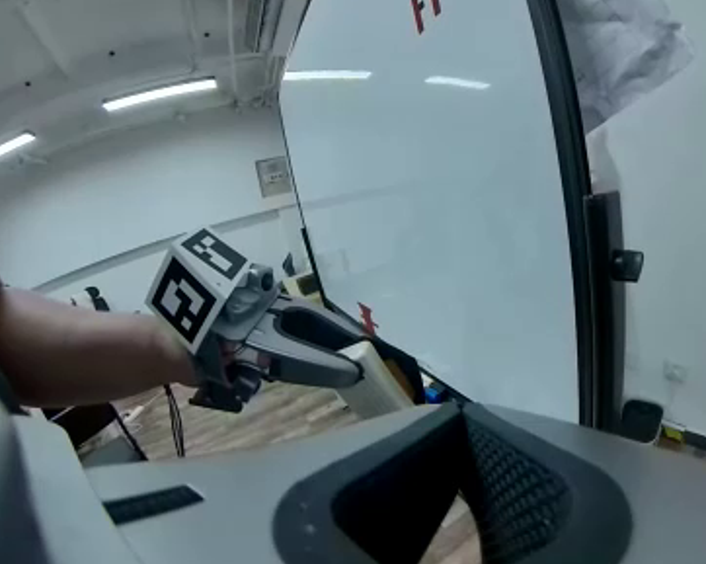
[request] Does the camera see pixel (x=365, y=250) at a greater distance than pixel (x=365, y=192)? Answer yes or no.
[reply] yes
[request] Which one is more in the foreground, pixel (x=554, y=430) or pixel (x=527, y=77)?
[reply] Pixel (x=554, y=430).
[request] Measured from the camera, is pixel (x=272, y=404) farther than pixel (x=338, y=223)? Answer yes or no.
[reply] yes
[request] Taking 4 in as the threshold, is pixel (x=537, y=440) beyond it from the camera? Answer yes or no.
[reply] no
